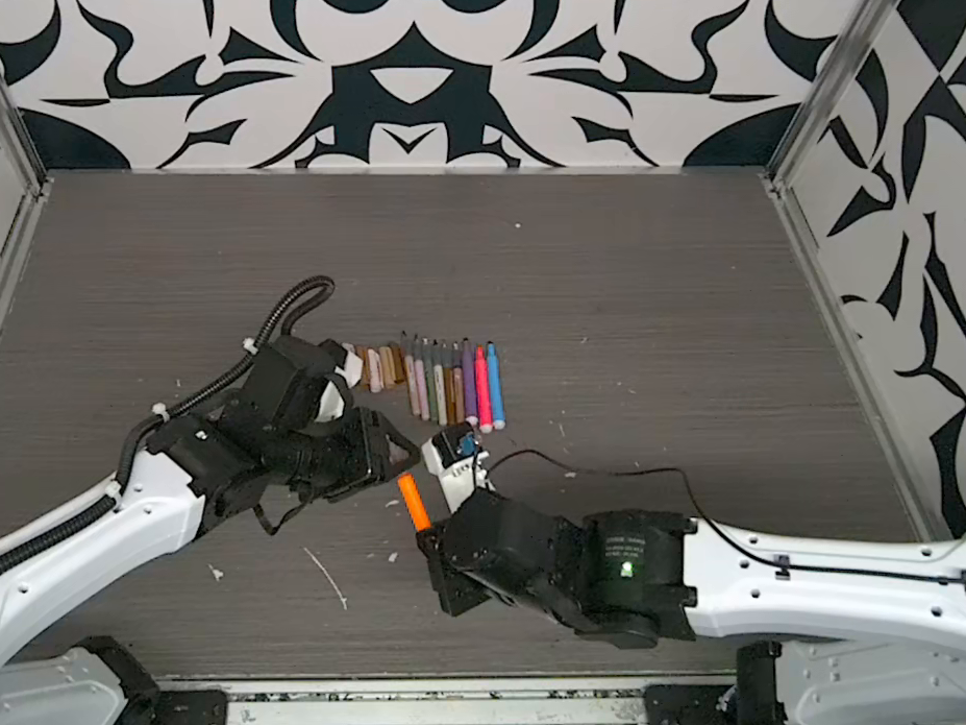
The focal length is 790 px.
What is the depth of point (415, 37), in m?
1.100
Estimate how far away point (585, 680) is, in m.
0.788
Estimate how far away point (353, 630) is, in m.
0.820
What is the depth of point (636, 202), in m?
1.260
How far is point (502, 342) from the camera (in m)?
1.029
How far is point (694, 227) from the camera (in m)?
1.204
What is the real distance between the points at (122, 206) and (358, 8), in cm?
49.0
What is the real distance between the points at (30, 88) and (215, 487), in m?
0.809
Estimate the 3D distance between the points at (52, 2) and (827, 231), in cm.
114.1
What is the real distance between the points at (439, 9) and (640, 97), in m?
0.341
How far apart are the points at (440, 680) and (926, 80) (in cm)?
88.7
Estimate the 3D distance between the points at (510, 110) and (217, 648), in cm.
81.5
